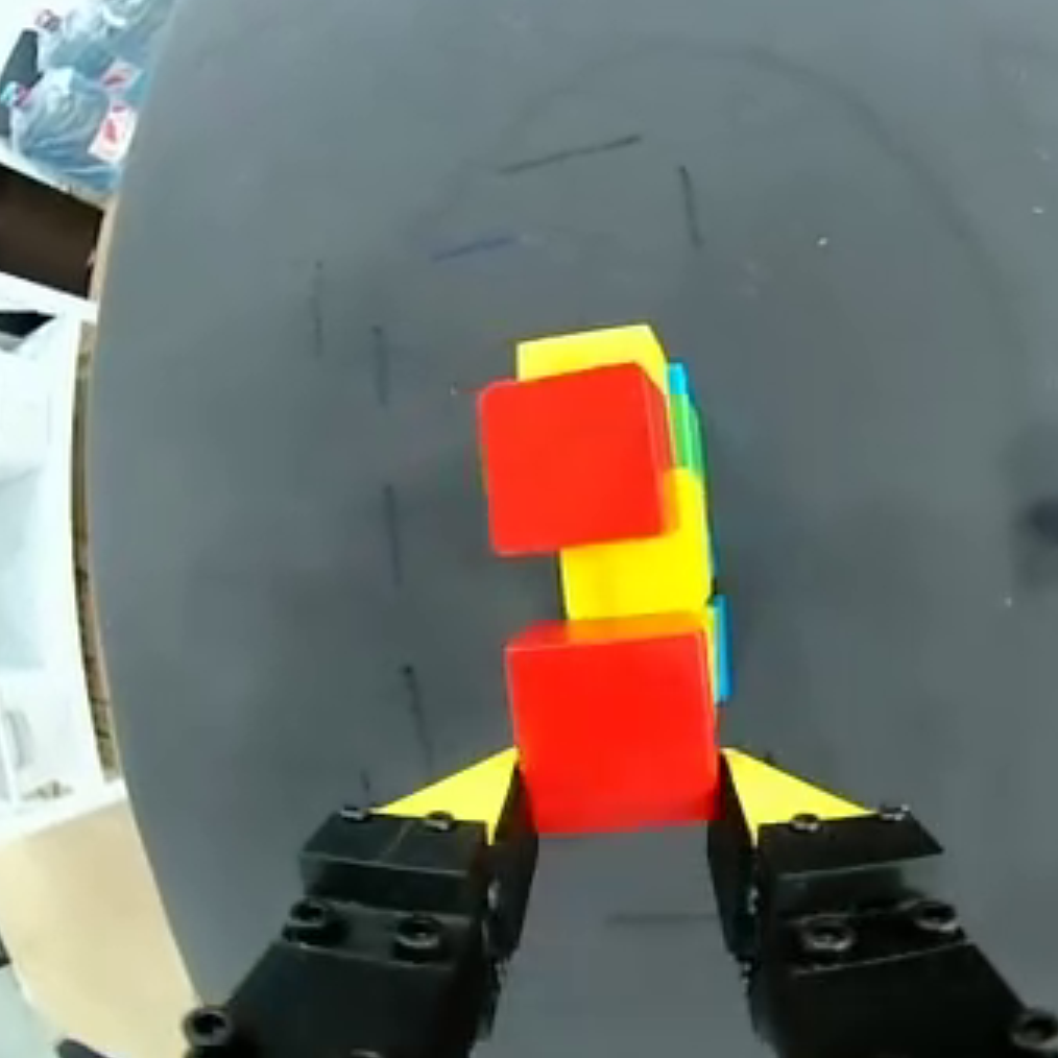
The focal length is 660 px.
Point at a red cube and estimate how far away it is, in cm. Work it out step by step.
Location: (611, 724)
Edge pixels: (514, 733), (714, 717)
Apparent size = sqrt((714 - 514)^2 + (733 - 717)^2) = 201 px
Physical size ≈ 3.2 cm
Distance = focal length * physical size / apparent size = 660 * 3.2 / 201 = 10.5 cm
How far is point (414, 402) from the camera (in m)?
0.246
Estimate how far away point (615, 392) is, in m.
0.109
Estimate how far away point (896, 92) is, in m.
0.213
